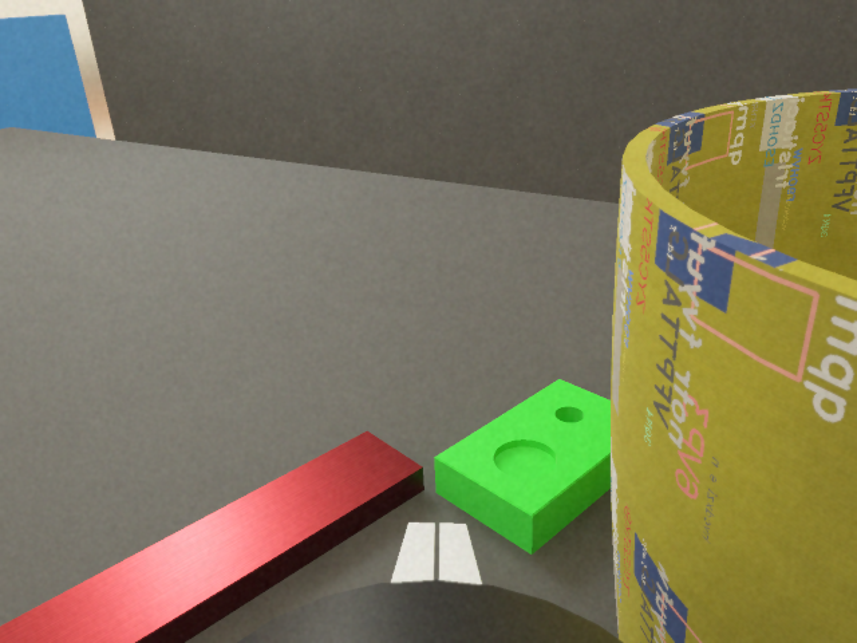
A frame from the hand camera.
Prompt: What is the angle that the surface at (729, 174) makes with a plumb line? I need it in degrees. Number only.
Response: 1

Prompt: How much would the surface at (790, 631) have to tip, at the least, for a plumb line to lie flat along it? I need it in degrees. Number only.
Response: 2

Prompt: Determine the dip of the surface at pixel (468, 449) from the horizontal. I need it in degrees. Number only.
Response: 0

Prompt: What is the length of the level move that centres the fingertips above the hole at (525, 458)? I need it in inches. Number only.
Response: 3.3

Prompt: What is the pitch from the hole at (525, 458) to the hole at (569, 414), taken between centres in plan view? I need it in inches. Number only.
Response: 1.3

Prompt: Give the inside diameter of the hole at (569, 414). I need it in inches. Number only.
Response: 0.4

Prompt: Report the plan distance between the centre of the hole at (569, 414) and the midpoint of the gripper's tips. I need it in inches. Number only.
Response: 4.6

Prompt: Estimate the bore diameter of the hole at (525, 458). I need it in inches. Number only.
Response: 0.9

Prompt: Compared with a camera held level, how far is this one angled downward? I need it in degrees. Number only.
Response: 26

